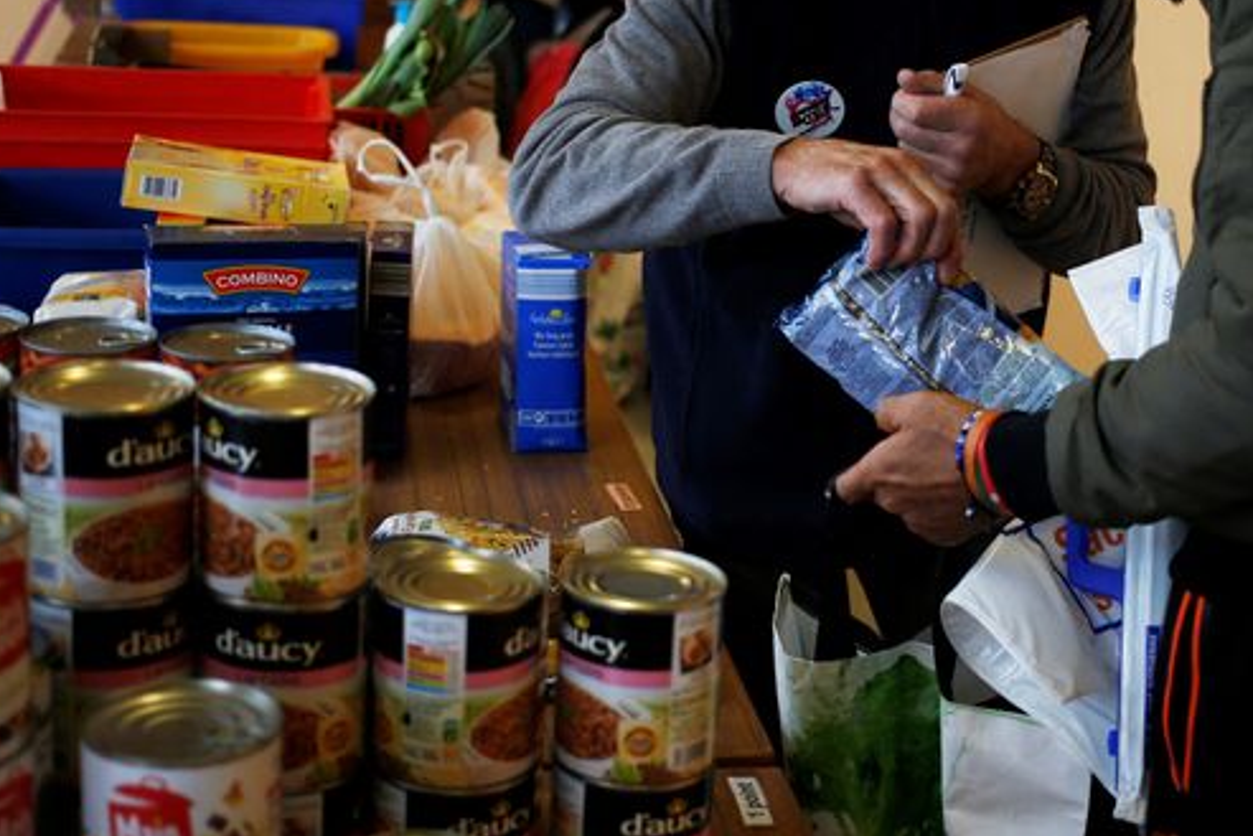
Question: How far does the clipboard lie from the point of view of this shot? No need to be exact.
Answer: 282 centimetres

Question: How much distance separates the camera from the yellow cardboard box at pixel <232, 184>? No need to be exact.
Answer: 293 centimetres

Question: Work out how far the red box at pixel <135, 107> is from the camera's viewpoint. No need to be exact.
Answer: 347 centimetres

Question: Tell me the distance from the viewpoint to the white plastic bag at pixel <443, 280>. No need to be exact.
Answer: 302 centimetres

Question: What distance separates the blue plastic crate at pixel <31, 229> from the camera? No need to be exact.
Answer: 295 centimetres

